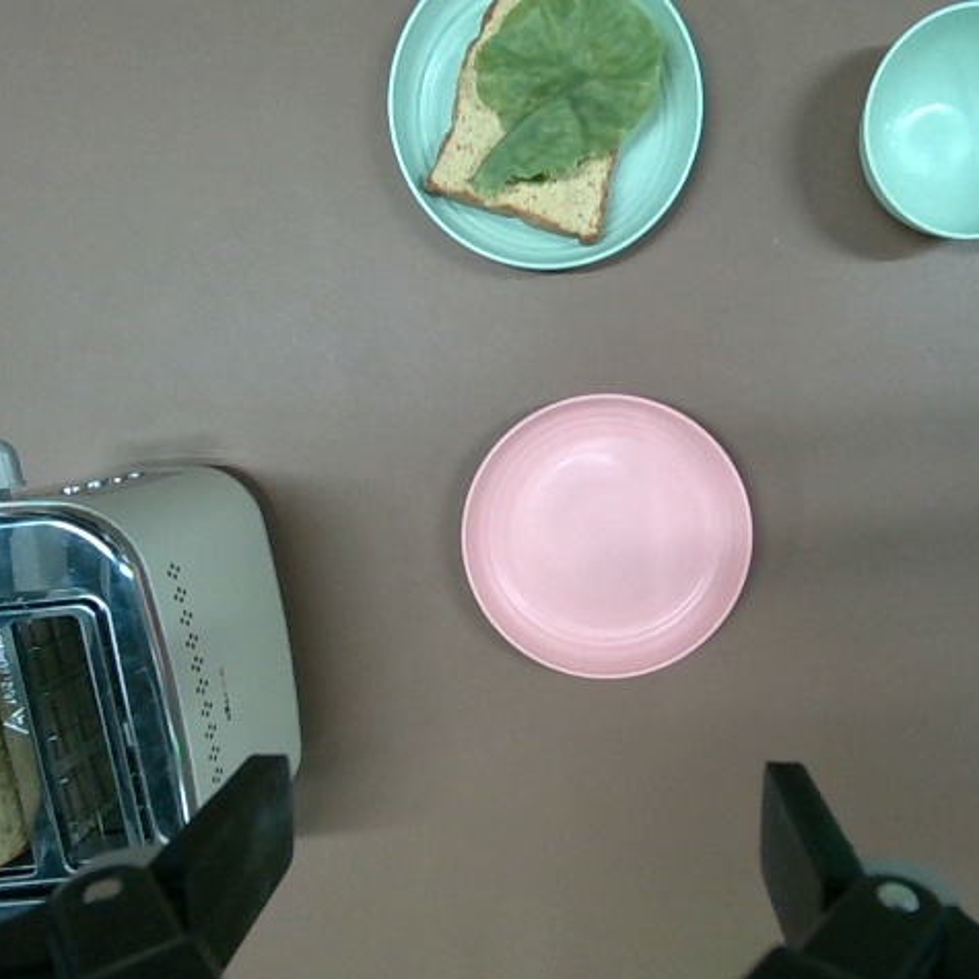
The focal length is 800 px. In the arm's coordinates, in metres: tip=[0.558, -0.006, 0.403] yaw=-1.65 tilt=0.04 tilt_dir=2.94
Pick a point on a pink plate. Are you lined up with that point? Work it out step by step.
Pink plate: pixel (606, 516)
Where the gripper would land: (568, 520)
Error right in the picture: about 0.027 m
Error up in the picture: about 0.002 m
Picture right, in the arm's axes = (cos(yaw), sin(yaw)) = (cos(-1.65), sin(-1.65)) = (-0.079, -0.997)
Picture up, in the arm's axes = (-sin(yaw), cos(yaw)) = (0.997, -0.079)
Move = error right * picture right + error up * picture up = 0.027 * (-0.079, -0.997) + 0.002 * (0.997, -0.079) = (0.000, -0.027) m
New position = tip + move = (0.558, -0.006) + (0.000, -0.027) = (0.558, -0.033) m
Distance to move = sqrt(0.000^2 + (-0.027)^2) = 0.027 m
Lined up (within 0.02 m)? 0.027 >= 0.02, so no
